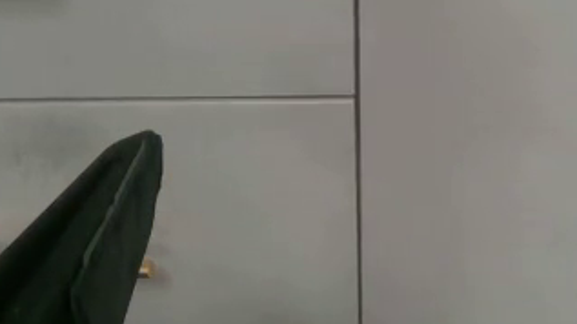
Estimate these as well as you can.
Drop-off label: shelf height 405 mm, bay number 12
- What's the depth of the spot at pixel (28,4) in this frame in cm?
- 26.3 centimeters
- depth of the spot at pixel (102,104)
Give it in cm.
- 30.2 centimeters
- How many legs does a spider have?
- Eight legs
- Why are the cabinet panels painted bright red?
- They aren't red; they're pale grey.
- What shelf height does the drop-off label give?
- 405 mm
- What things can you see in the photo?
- Pale grey cabinet panels with dark gaps between them, a dark pointed shape at the lower left, and a small gold-coloured piece beside it.
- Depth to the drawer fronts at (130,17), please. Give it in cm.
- 26.4 centimeters
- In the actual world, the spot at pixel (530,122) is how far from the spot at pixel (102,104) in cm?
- 21.3 centimeters
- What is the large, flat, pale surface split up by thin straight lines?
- It looks like the front of a cabinet, with drawer or door panels.
